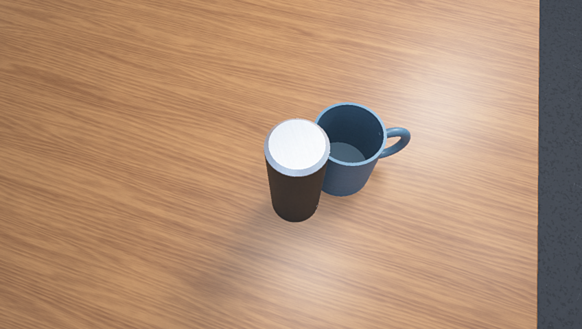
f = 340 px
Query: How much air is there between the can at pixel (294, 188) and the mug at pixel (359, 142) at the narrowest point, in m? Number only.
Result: 0.004
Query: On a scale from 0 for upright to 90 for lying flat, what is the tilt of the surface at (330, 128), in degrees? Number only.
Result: 0
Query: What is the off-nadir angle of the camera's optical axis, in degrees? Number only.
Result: 26
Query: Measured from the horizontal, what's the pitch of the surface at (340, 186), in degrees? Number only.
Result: 90
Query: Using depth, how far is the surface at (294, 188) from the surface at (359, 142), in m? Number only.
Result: 0.148
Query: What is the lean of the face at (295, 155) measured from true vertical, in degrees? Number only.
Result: 90
